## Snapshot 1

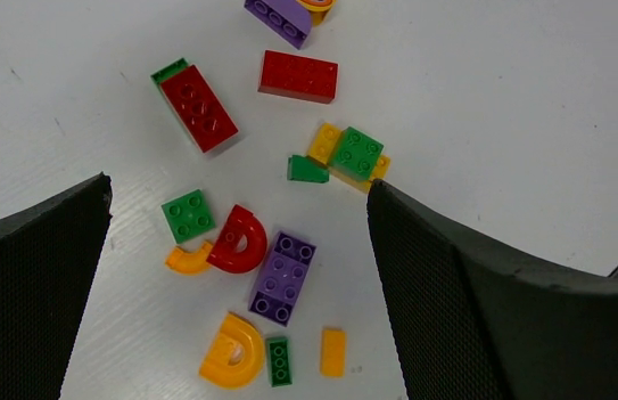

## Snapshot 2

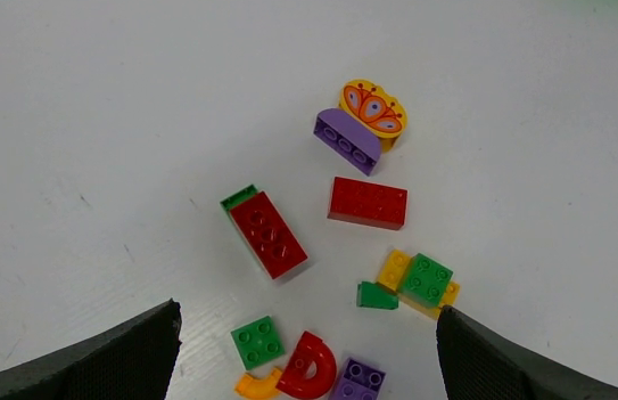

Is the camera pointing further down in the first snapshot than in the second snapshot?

Yes

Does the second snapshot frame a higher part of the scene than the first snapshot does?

Yes

